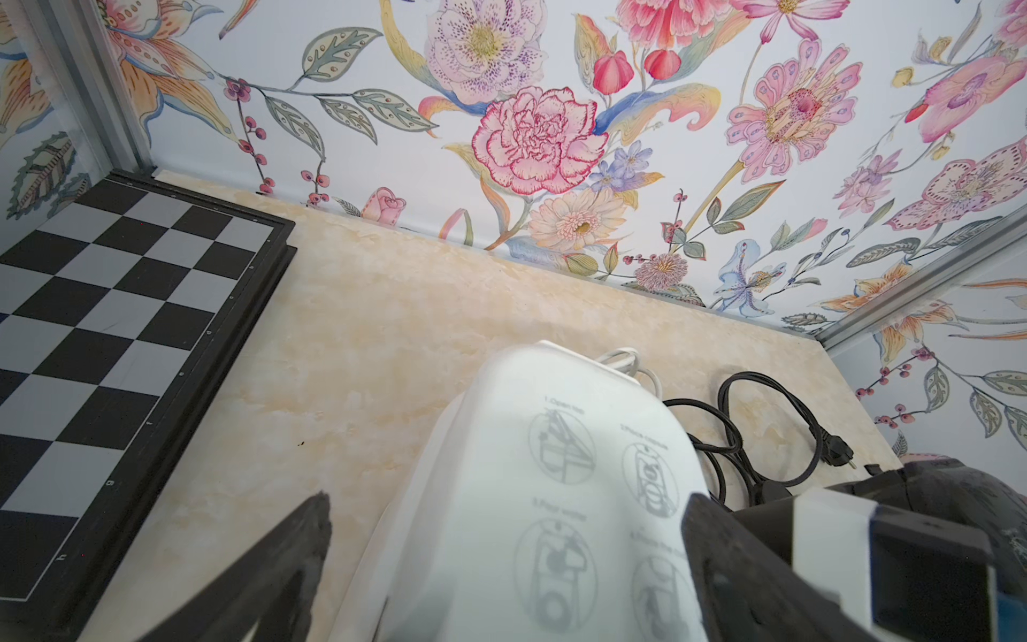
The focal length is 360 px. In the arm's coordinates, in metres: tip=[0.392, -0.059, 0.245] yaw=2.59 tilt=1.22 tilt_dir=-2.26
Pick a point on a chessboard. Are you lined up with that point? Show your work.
Chessboard: at (110, 334)
Spot straight below the gripper: (495, 527)
Error right in the image ≈ -0.231 m
Error up in the image ≈ 0.135 m
Image right, in the arm's axes = (cos(yaw), sin(yaw)) = (cos(2.59), sin(2.59)) = (-0.852, 0.524)
Image up, in the arm's axes = (-sin(yaw), cos(yaw)) = (-0.524, -0.852)
Move = error right · image right + error up · image up = -0.231 · (-0.852, 0.524) + 0.135 · (-0.524, -0.852) = (0.126, -0.236) m
Target = tip + move = (0.392, -0.059) + (0.126, -0.236) = (0.518, -0.295) m
Distance to move = √(0.126² + (-0.236)²) = 0.268 m
Lined up (within 0.02 m)? 0.268 ≥ 0.02, so no
